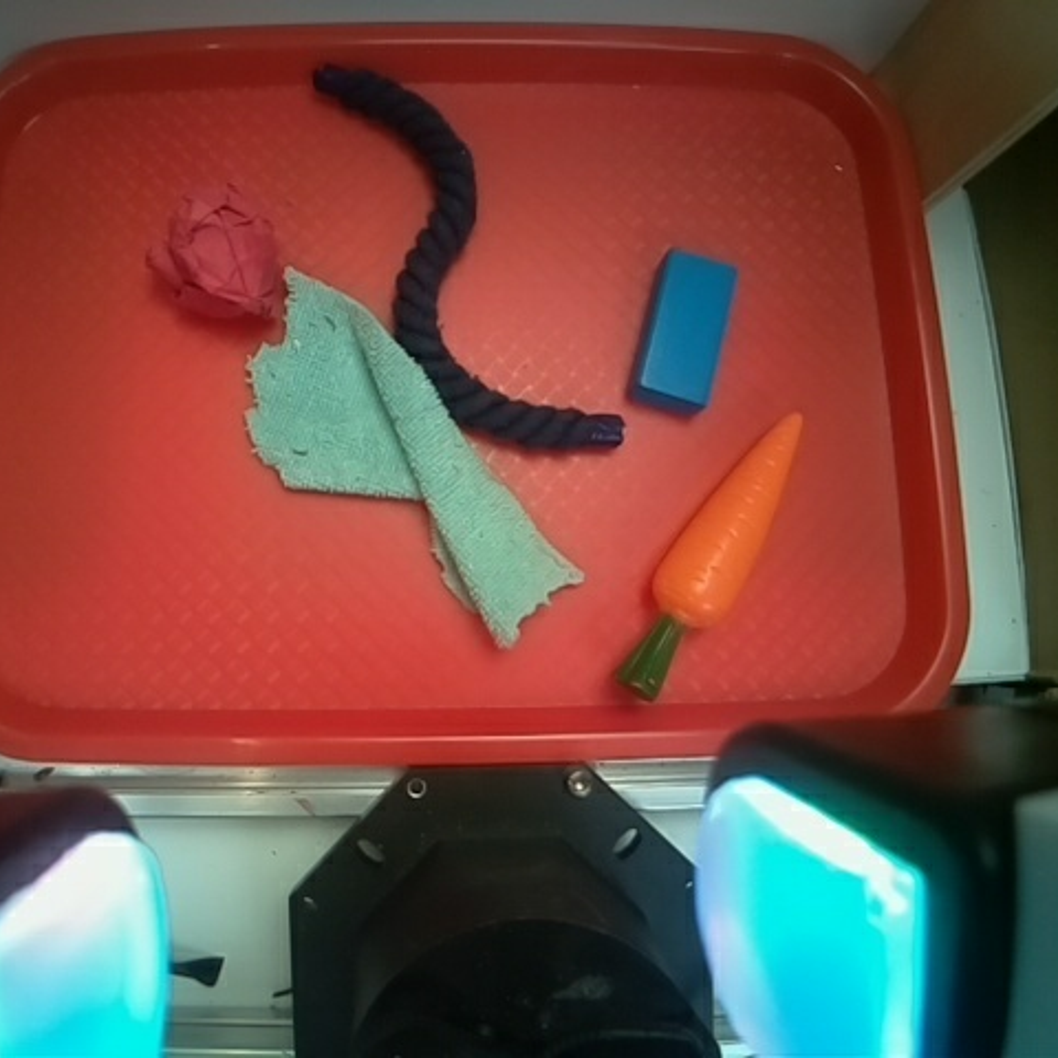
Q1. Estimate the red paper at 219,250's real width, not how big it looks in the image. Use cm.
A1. 5 cm

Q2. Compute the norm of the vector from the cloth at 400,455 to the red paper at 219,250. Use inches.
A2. 4 in

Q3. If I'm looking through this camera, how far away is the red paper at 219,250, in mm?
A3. 261 mm

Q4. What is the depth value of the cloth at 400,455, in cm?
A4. 28 cm

